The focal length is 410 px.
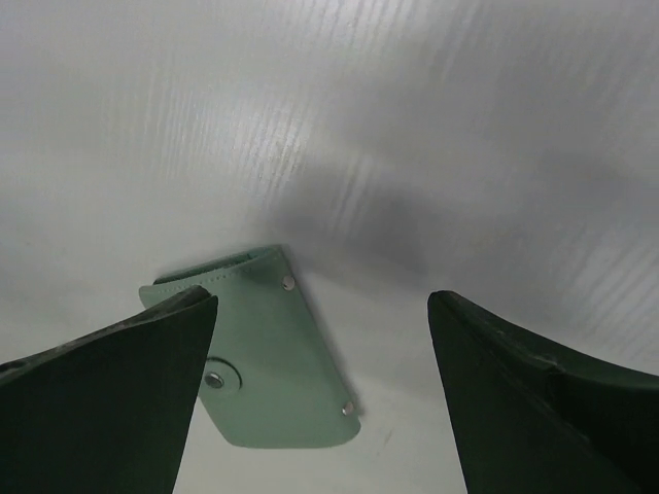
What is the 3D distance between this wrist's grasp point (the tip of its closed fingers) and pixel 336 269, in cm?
1.7

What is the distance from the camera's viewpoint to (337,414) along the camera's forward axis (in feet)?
0.63

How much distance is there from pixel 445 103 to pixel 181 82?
0.09m

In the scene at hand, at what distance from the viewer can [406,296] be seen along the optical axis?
161mm

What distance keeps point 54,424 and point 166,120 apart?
116 mm

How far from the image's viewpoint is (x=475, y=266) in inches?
5.78

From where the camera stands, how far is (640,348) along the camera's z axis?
0.15 metres

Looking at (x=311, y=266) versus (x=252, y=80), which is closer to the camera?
(x=252, y=80)

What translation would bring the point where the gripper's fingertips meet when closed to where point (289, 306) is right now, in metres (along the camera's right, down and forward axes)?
(-0.015, 0.006, 0.017)

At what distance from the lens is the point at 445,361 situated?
0.417ft

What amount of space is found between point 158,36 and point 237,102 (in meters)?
0.03

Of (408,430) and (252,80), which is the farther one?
(408,430)

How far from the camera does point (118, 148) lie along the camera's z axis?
15.9 cm

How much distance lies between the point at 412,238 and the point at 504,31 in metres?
0.07

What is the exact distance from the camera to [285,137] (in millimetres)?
141

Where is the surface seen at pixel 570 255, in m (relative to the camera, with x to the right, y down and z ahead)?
(0.082, 0.003, 0.137)

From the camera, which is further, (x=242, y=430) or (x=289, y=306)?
(x=242, y=430)

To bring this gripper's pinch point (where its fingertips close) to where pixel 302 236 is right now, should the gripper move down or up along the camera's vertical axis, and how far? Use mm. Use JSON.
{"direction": "up", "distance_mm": 22}

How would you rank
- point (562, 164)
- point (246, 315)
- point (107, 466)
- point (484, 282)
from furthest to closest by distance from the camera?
point (246, 315) → point (484, 282) → point (562, 164) → point (107, 466)

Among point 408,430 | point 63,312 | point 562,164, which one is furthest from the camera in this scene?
point 63,312

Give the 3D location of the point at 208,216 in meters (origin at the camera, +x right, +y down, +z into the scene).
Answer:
(-0.051, -0.012, 0.165)

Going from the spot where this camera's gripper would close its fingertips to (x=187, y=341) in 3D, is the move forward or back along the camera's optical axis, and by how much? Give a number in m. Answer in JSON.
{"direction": "back", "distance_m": 0.030}

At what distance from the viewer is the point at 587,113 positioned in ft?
0.38

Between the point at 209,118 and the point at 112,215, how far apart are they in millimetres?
72

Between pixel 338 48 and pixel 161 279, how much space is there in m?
0.13

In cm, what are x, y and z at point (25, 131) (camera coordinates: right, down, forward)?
(-13.0, -4.9, 16.6)

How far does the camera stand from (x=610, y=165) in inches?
4.76
